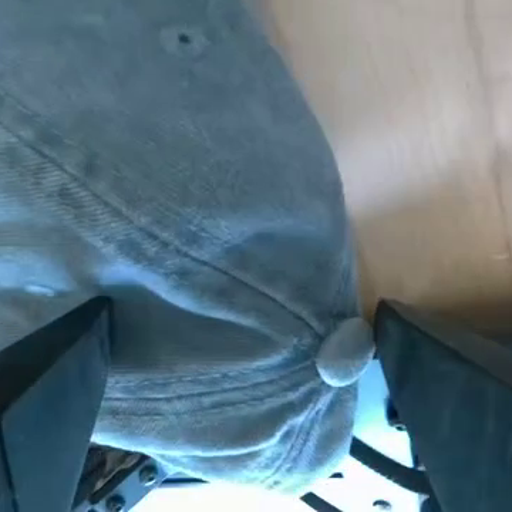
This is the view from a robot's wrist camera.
- What lateral offset separates the hat located at [64, 154] from the gripper's fingertips? In meters, please. No need to be exact.
- Close to 0.04 meters to the left.
